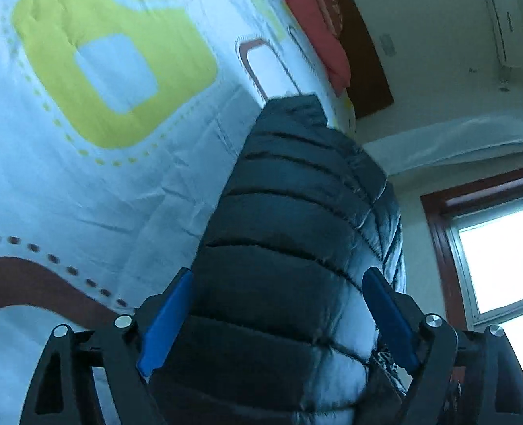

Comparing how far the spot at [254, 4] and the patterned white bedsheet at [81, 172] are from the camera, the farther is the spot at [254, 4].
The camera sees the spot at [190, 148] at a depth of 8.3 inches.
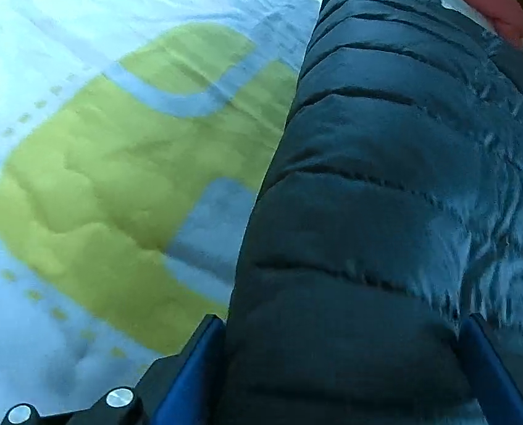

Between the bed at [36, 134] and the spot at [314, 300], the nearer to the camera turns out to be the spot at [314, 300].
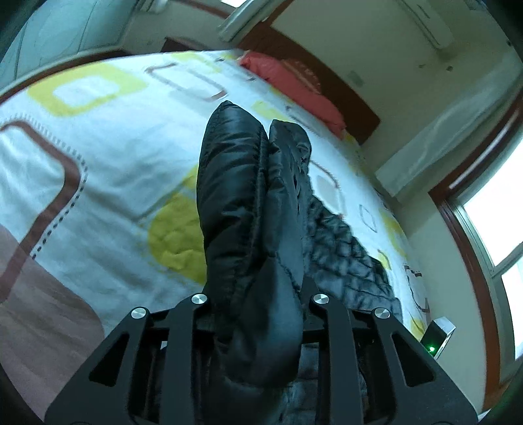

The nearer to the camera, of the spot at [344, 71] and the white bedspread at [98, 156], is the white bedspread at [98, 156].
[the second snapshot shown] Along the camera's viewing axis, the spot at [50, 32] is 6.4 inches out.
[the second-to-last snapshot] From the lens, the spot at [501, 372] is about 2.8 inches away.
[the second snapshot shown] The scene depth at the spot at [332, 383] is 3.4 inches.
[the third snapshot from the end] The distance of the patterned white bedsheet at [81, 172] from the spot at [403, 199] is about 46.9 inches.
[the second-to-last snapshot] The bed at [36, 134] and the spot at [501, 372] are 7.1 inches apart.
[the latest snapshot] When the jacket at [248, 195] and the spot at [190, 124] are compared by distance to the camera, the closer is the jacket at [248, 195].
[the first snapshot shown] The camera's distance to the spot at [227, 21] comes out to 11.8 inches.
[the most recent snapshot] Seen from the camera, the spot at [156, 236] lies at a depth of 8.0 inches.
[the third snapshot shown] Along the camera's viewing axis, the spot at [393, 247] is 27.5 inches out.
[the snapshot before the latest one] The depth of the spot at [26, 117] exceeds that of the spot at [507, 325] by 1.1 inches.
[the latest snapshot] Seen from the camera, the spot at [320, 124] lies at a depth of 44.7 inches.
